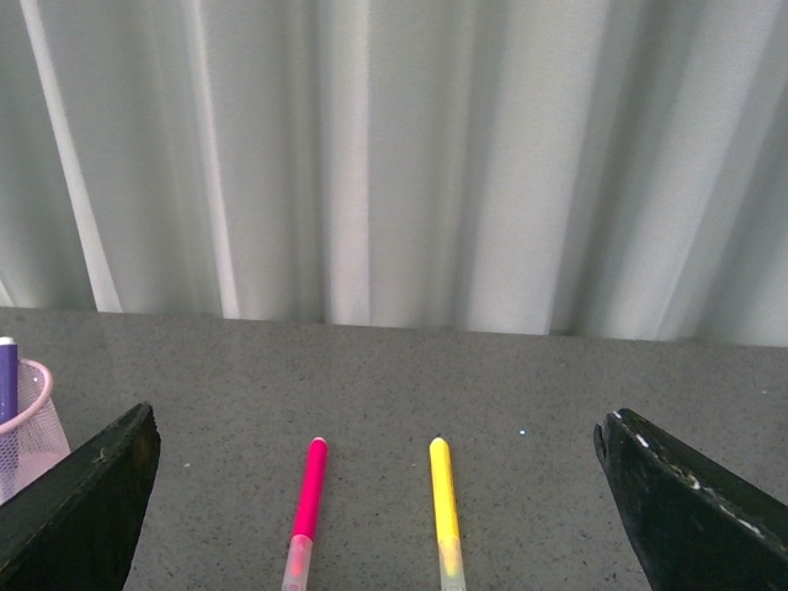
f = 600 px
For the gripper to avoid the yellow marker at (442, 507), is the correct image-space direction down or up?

up

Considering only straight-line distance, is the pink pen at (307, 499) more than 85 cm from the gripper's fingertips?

no

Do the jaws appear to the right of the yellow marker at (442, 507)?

no

